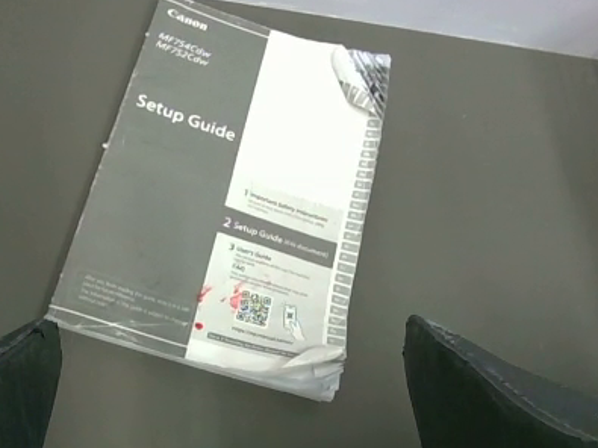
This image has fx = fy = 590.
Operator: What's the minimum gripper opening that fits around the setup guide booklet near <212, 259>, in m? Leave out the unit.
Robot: 0.182
